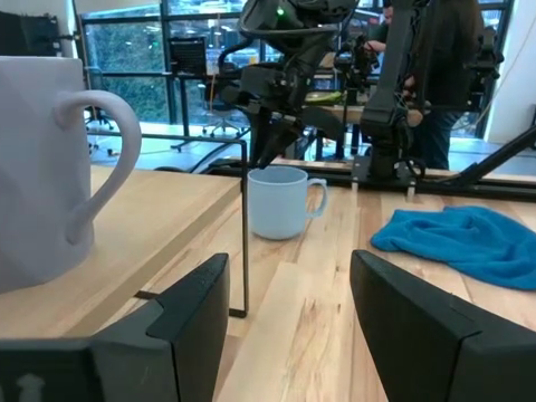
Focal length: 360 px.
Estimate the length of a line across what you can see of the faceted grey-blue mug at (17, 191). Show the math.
Real size ~ 10.1 cm
Opposite edges: (17, 57), (17, 289)
Size in the image = 289 - 57 = 232 px
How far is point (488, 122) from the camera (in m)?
4.073
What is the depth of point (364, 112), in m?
0.665
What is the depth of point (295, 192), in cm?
51.3
